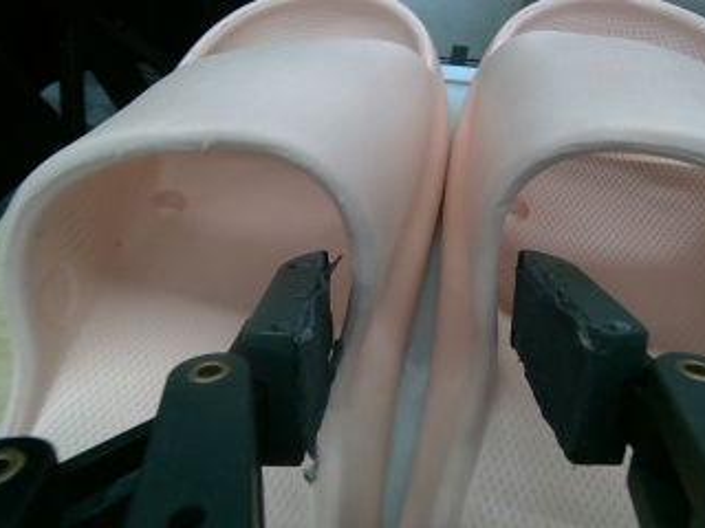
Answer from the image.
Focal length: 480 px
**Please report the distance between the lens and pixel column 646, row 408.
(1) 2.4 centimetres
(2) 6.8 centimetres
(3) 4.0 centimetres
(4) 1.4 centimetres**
(2)

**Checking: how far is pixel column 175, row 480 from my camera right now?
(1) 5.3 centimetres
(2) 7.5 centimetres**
(1)

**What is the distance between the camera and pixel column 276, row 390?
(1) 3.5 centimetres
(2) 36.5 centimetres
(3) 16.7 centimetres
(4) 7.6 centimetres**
(4)

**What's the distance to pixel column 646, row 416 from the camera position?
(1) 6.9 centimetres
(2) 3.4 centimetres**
(1)

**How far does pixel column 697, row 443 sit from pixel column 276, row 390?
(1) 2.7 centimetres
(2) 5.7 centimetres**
(2)

